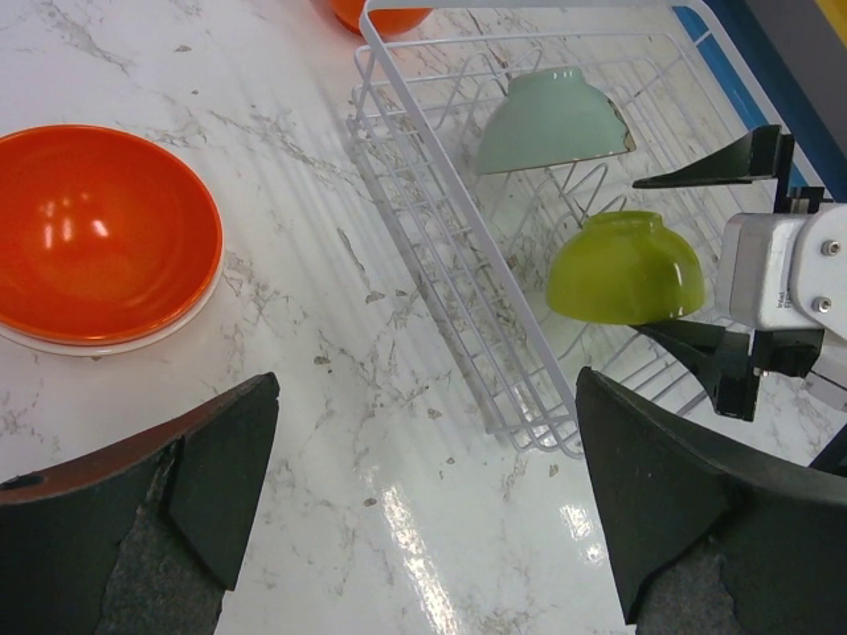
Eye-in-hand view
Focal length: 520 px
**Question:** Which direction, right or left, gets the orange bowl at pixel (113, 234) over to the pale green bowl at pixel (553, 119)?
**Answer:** right

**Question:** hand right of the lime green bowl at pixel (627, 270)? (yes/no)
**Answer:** no

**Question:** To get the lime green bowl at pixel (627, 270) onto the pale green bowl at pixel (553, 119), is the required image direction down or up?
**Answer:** up

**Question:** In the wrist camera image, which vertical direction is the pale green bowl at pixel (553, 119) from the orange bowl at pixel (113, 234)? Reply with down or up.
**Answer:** up

